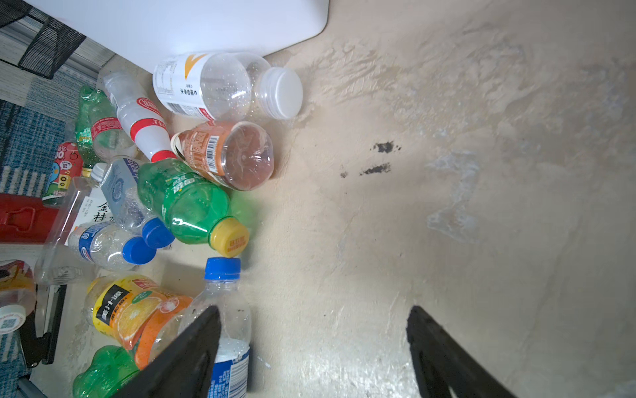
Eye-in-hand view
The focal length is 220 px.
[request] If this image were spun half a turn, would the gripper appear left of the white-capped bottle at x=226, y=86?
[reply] yes
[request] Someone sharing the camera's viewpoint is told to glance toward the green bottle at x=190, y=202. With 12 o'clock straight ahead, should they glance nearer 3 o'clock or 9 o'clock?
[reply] 9 o'clock
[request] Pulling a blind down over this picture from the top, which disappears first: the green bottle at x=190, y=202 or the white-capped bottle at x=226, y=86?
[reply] the white-capped bottle
